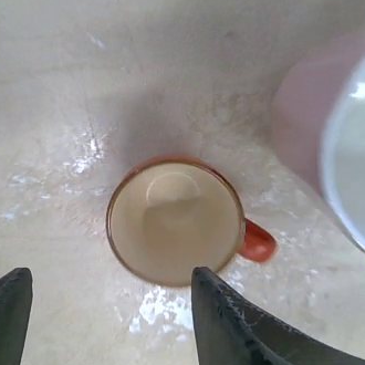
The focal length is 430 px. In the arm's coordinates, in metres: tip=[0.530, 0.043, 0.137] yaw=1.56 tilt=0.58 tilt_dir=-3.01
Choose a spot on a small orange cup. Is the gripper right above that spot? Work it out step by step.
Small orange cup: pixel (174, 220)
Going straight down, the gripper lands at: (128, 223)
Offset right in the picture ~ 0.022 m
Offset up in the picture ~ 0.002 m
Picture right, in the arm's axes = (cos(yaw), sin(yaw)) = (cos(1.56), sin(1.56)) = (0.011, 1.000)
Picture up, in the arm's axes = (-sin(yaw), cos(yaw)) = (-1.000, 0.011)
Move = offset right * picture right + offset up * picture up = 0.022 * (0.011, 1.000) + 0.002 * (-1.000, 0.011) = (-0.002, 0.022) m
Goal = tip + move = (0.530, 0.043) + (-0.002, 0.022) = (0.528, 0.065) m
Length of the move = sqrt((-0.002)**2 + 0.022**2) = 0.022 m
Lined up (within 0.02 m)? 0.022 >= 0.02, so no
